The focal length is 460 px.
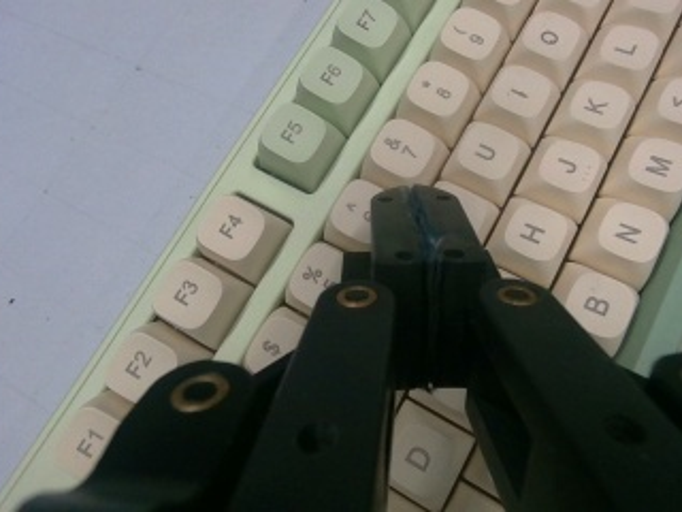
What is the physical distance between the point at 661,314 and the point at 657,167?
0.115ft

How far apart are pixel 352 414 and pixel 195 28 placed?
189 millimetres

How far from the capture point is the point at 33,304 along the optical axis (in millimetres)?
172

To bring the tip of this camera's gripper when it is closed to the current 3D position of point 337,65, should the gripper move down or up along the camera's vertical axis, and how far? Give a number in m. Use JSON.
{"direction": "up", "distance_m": 0.046}

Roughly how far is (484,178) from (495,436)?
0.06m

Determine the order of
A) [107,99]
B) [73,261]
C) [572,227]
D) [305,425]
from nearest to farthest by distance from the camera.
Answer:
[305,425] → [572,227] → [73,261] → [107,99]

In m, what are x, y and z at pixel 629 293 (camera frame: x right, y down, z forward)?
(0.063, 0.008, 0.095)

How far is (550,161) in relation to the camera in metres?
0.11

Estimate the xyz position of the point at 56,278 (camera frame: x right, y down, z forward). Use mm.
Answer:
(-100, 8, 173)

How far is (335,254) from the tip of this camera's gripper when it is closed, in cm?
1.7

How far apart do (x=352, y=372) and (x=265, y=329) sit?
51mm

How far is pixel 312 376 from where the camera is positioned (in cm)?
6.1

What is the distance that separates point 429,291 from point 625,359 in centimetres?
5.1

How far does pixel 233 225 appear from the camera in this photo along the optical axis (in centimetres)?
11.6

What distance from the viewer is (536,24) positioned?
11.9 centimetres

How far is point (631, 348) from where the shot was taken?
3.74 inches

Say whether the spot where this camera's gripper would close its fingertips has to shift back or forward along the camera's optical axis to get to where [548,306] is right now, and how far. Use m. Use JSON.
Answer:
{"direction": "back", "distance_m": 0.035}

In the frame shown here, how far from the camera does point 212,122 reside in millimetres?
178

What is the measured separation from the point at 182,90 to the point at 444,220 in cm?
13.8

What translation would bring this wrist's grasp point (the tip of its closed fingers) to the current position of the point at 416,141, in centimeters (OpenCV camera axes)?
(0.4, -2.4, 0.8)

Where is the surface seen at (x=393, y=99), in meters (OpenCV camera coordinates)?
(0.014, -0.042, 0.124)

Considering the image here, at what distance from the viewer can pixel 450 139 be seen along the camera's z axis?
0.381 ft

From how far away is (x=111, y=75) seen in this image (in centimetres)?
19.8

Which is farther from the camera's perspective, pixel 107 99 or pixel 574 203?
pixel 107 99

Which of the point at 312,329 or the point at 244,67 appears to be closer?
the point at 312,329

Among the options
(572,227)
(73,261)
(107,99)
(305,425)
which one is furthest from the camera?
(107,99)

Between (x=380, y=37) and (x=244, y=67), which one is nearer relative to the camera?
(x=380, y=37)
